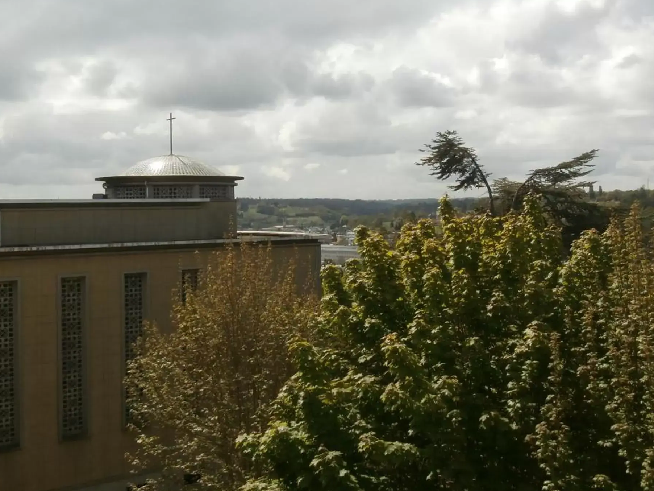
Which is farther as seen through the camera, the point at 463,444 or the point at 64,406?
the point at 64,406

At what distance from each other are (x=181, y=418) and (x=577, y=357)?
1154 cm

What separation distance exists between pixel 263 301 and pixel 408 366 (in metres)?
9.94

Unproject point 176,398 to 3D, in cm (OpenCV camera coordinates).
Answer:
(-368, 373, 2052)

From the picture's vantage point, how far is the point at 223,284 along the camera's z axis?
20.8m

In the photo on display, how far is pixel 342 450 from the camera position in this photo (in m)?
12.7

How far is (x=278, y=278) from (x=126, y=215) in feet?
22.3

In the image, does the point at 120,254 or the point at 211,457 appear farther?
the point at 120,254

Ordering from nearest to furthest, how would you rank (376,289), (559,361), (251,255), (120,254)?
(559,361)
(376,289)
(251,255)
(120,254)

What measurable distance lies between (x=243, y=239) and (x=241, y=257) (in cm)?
581

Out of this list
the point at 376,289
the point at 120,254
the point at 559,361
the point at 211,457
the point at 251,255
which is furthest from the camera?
the point at 120,254

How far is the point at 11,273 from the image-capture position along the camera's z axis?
87.0 feet

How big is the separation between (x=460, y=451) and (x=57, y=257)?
1941 centimetres

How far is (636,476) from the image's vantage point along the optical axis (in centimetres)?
1038

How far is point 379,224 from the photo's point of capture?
775 inches

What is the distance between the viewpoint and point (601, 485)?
9.79 metres

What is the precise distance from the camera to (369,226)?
55.4 feet

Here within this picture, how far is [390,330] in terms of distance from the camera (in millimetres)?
14149

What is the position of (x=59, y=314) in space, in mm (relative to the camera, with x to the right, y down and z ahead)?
(-8794, 2238, 27623)

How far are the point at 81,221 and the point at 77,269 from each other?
131 inches

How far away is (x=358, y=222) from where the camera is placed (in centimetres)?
1653

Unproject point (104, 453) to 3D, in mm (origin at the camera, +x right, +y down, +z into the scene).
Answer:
(-7536, 7035, 28652)

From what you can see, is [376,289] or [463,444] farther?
[376,289]
